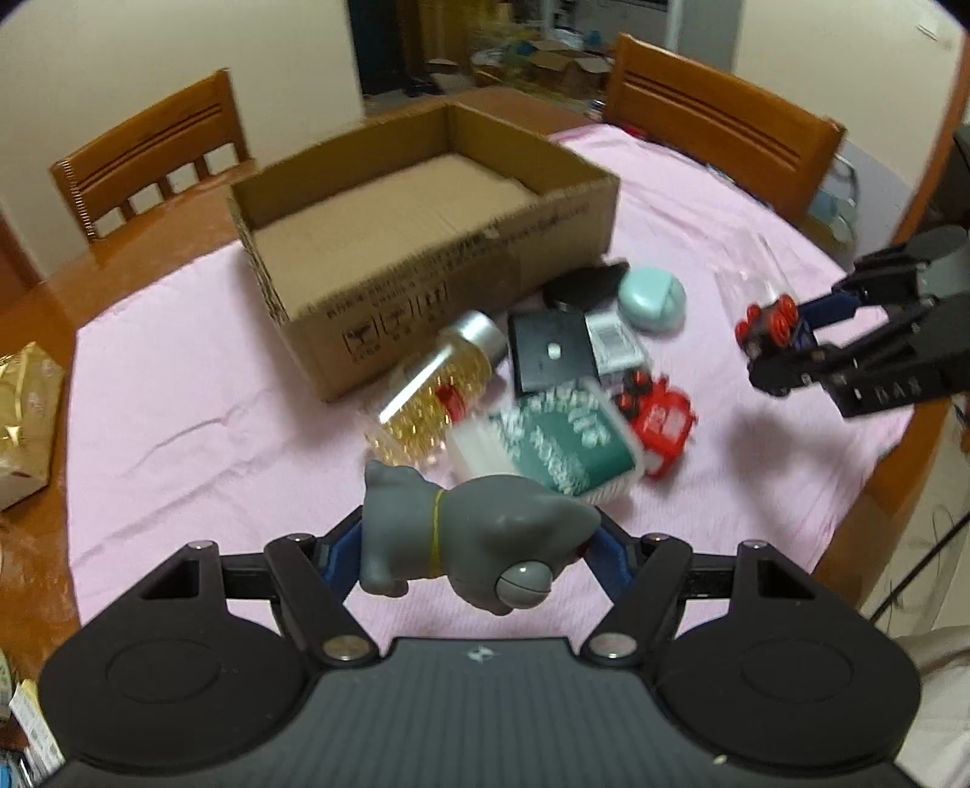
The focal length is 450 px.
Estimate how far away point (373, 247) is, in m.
0.341
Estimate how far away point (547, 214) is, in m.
0.263
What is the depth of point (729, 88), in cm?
43.0
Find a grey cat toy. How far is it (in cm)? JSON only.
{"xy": [503, 537], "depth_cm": 10.7}
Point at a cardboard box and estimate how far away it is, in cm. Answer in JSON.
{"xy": [419, 217], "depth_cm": 36.5}
